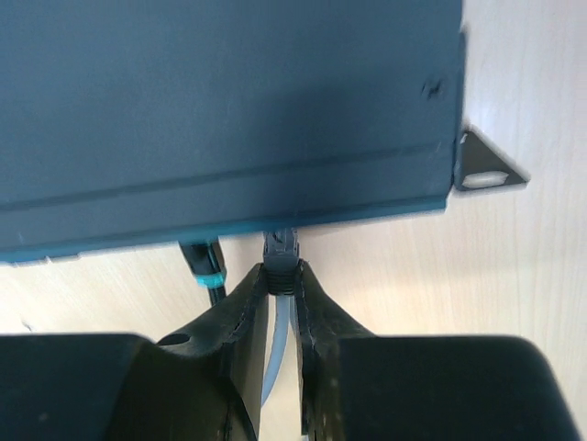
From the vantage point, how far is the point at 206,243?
0.444ft

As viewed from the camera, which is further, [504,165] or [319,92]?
[504,165]

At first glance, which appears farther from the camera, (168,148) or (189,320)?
(189,320)

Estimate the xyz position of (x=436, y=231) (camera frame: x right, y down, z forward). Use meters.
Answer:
(0.065, 0.004, 0.166)

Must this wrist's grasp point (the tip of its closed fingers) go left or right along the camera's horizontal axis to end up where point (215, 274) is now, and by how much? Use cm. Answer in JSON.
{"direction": "left", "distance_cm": 2.6}

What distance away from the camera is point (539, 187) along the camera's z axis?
0.500ft

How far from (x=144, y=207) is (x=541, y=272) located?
0.599 ft

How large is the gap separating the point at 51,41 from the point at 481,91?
0.446 feet

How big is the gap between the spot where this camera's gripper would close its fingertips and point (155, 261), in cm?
7.2

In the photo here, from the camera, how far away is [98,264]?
18.3cm

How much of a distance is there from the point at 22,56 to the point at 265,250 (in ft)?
0.306

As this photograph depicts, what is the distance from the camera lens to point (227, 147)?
0.101m

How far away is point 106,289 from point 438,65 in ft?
0.613

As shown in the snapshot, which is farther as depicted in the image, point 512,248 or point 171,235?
point 512,248

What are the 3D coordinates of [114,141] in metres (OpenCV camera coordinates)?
(-0.051, -0.023, 0.101)

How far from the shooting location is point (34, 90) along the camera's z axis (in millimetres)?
94

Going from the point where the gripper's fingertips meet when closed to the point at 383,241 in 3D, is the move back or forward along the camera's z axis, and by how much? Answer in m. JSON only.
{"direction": "forward", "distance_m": 0.020}

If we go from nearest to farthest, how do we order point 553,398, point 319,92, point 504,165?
point 553,398 < point 319,92 < point 504,165

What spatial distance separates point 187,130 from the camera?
99 millimetres

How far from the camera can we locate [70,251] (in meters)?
0.122

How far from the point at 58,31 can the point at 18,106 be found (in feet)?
0.082

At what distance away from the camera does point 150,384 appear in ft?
0.120

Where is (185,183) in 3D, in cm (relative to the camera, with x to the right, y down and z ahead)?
(-3.3, -1.2, 10.8)

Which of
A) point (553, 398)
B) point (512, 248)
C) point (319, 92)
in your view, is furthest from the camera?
point (512, 248)

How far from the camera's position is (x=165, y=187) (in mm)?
109

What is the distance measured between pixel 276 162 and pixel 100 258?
0.126 metres

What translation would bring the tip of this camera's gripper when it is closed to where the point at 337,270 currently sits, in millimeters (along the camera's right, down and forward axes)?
(26, 4, 31)
